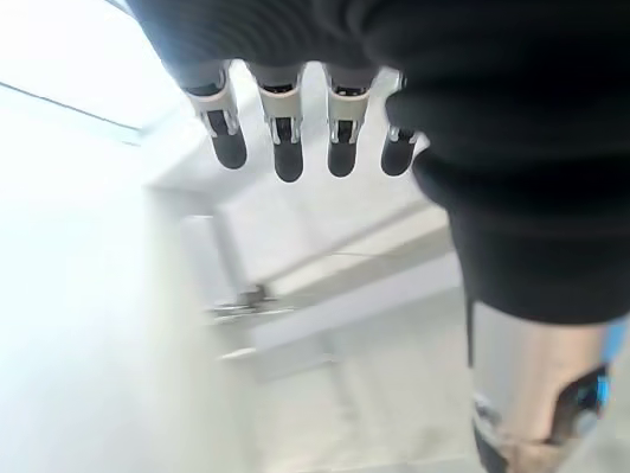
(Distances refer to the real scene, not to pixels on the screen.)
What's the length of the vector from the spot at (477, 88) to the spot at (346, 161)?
159 mm.

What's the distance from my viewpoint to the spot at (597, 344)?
64 mm.

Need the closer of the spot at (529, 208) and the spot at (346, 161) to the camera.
The spot at (529, 208).

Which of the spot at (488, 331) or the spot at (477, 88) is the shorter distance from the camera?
The spot at (477, 88).

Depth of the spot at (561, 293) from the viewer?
58 mm.

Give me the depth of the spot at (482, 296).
68 mm.

